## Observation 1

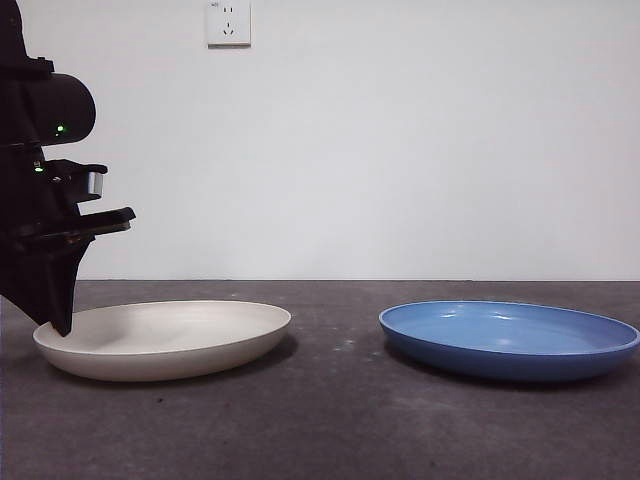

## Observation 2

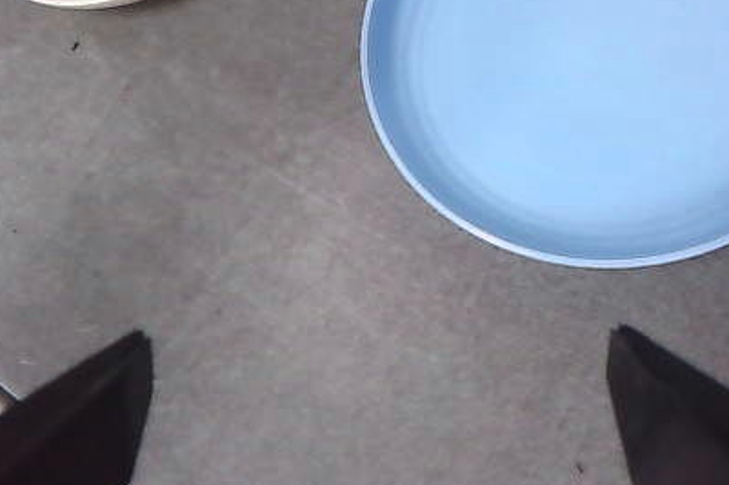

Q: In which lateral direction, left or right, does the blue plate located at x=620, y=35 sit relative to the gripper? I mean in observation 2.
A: Right
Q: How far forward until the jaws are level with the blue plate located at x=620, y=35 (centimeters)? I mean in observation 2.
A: Roughly 24 centimeters
